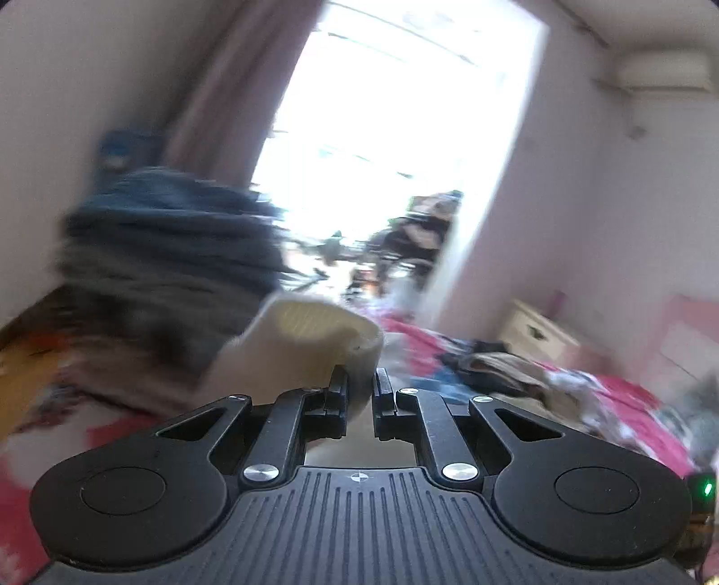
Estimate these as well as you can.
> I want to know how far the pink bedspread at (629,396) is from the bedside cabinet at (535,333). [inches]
approx. 25.8 in
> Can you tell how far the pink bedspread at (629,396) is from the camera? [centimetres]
approx. 100.1 cm
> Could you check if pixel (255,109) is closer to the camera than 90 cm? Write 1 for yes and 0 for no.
0
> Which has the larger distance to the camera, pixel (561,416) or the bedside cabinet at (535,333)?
the bedside cabinet at (535,333)
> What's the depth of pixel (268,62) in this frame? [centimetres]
approx. 120.0 cm
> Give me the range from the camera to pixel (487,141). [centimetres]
approx. 188.6 cm
